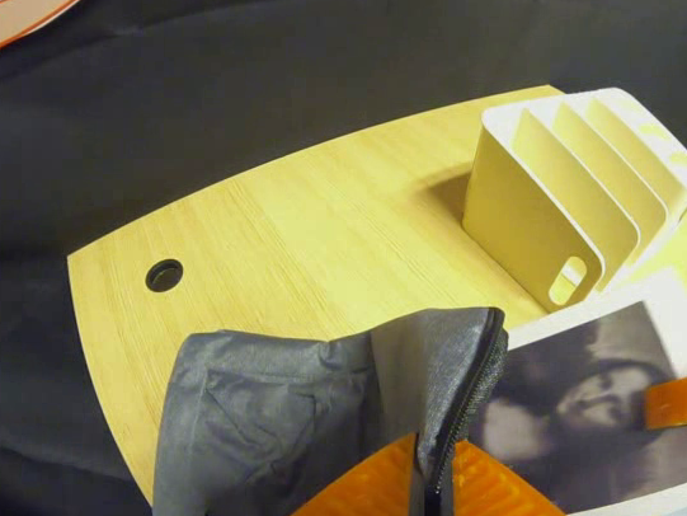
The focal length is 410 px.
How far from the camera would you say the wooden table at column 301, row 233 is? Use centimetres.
The depth of the wooden table at column 301, row 233 is 56.6 centimetres.

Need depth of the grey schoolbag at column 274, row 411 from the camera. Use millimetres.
The range from the camera to the grey schoolbag at column 274, row 411 is 351 millimetres.

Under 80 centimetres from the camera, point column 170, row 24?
yes

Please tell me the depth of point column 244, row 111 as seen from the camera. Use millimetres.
Along the camera's viewing axis, point column 244, row 111 is 557 millimetres out.

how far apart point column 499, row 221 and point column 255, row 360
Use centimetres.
Point column 255, row 360 lies at a distance from point column 499, row 221 of about 34.4 centimetres.

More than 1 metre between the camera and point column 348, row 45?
no

